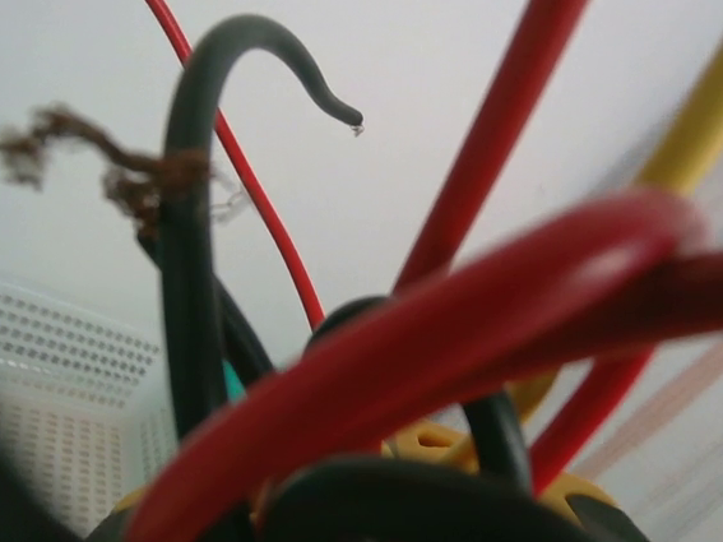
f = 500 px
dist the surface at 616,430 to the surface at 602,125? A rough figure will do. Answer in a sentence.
It comes to 47 centimetres.
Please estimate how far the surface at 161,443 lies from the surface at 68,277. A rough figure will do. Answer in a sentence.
It comes to 22 centimetres.
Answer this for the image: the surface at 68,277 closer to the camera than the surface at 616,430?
Yes.
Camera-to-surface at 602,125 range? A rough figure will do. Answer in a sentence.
It's roughly 79 centimetres from the lens.
